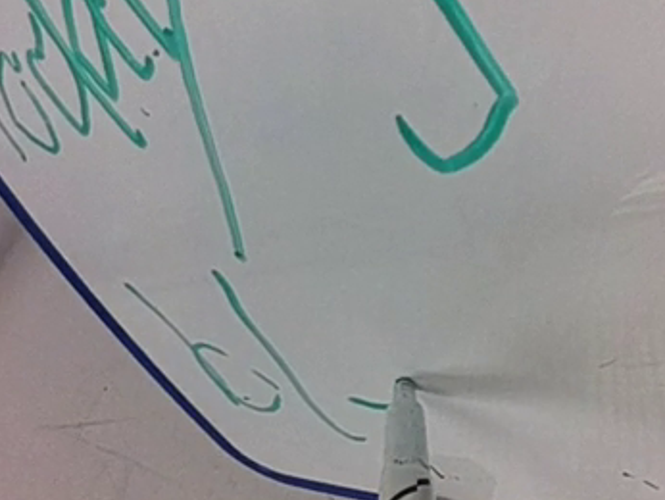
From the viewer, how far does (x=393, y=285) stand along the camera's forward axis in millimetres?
122

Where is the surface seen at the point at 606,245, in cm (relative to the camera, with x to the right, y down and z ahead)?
(4.1, -0.1, 9.4)

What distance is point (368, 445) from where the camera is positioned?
17.5 cm

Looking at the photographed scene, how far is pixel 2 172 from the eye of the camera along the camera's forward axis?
0.16 m

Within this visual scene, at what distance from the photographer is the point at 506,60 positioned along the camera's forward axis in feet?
0.26

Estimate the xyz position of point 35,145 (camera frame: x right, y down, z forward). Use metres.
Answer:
(-0.069, -0.023, 0.142)

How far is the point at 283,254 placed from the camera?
0.424 ft

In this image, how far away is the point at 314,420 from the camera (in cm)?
17.8

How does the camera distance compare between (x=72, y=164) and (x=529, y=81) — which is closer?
(x=529, y=81)

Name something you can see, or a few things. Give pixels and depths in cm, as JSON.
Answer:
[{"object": "marker", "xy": [402, 485], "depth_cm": 11.1}]

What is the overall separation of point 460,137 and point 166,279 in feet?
0.30

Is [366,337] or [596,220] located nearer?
[596,220]

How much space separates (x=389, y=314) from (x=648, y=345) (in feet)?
0.16

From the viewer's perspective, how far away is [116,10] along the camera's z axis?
0.10m

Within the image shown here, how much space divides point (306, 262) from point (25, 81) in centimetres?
7.1

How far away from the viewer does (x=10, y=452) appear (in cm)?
37.2

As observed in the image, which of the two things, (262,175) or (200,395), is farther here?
(200,395)

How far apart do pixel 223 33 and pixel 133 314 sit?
10.5 cm
